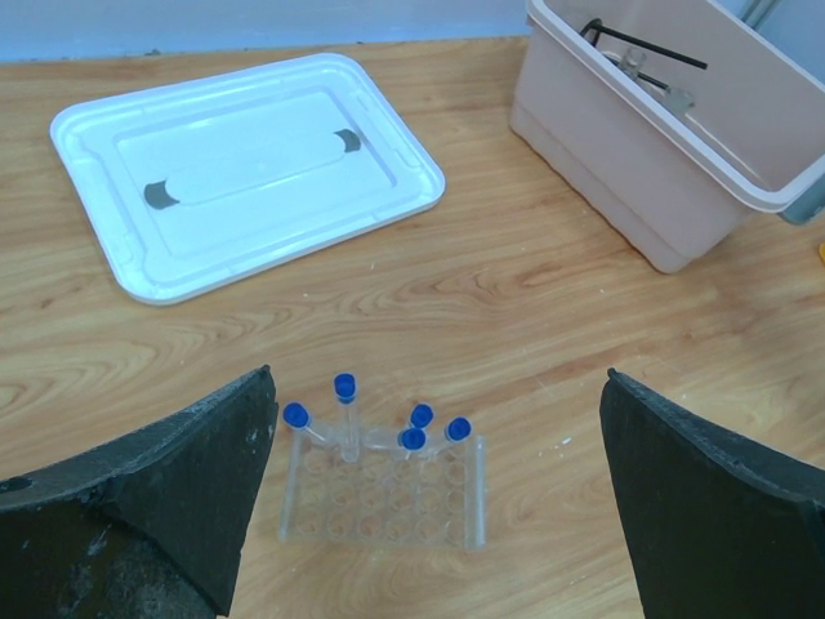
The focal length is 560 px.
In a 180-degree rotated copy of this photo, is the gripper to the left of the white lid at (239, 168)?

yes

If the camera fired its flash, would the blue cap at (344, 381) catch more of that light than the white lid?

yes

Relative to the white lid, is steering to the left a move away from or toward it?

toward

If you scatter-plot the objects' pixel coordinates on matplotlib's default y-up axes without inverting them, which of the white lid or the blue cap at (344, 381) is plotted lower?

the white lid

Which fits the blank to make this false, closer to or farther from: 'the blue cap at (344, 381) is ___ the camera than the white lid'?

farther from

